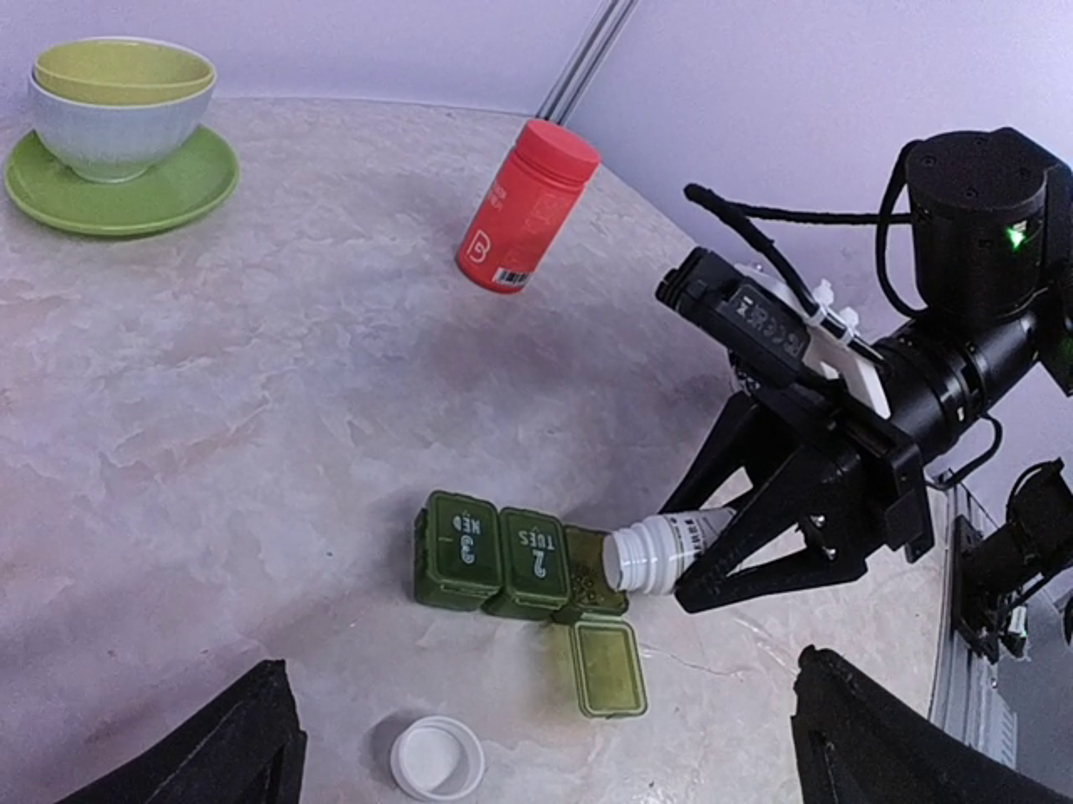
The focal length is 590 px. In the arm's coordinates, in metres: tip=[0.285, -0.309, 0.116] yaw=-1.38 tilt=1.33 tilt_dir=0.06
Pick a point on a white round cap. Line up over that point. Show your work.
White round cap: pixel (438, 757)
Where the gripper would land: (394, 786)
Offset right in the picture ~ 0.016 m
Offset up in the picture ~ 0.013 m
Picture right, in the arm's axes = (cos(yaw), sin(yaw)) = (cos(-1.38), sin(-1.38)) = (0.190, -0.982)
Picture up, in the arm's axes = (-sin(yaw), cos(yaw)) = (0.982, 0.190)
Move = offset right * picture right + offset up * picture up = 0.016 * (0.190, -0.982) + 0.013 * (0.982, 0.190) = (0.016, -0.013) m
Goal = tip + move = (0.285, -0.309) + (0.016, -0.013) = (0.301, -0.322) m
Distance to move = sqrt(0.016**2 + (-0.013)**2) = 0.021 m
Lined up before the move (within 0.02 m)? 0.021 >= 0.02, so no
